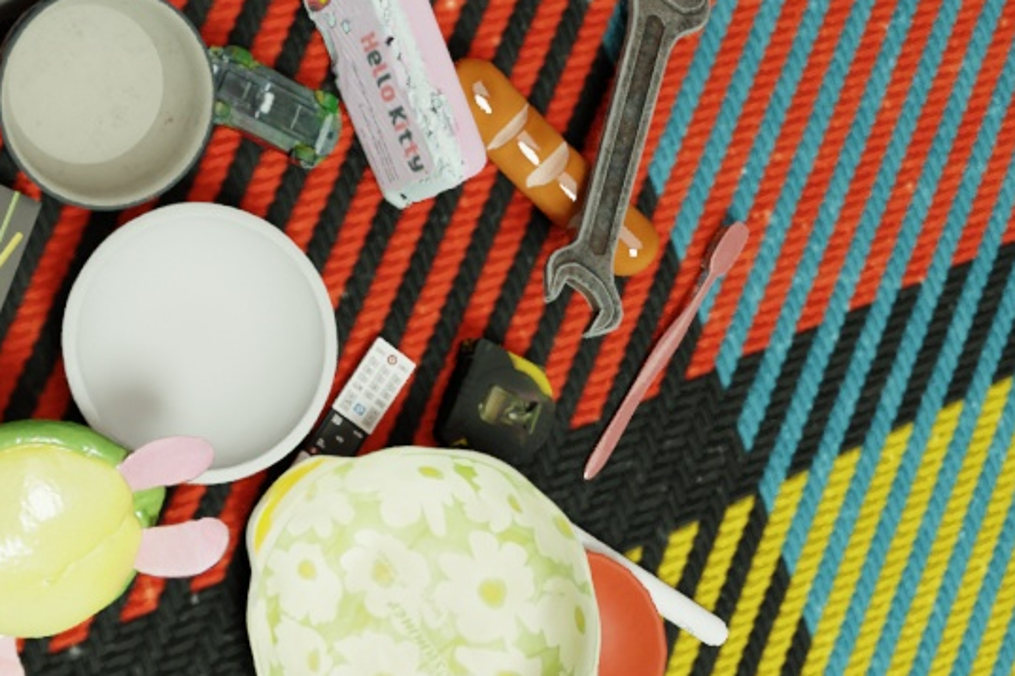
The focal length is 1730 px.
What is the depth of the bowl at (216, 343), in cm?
94.0
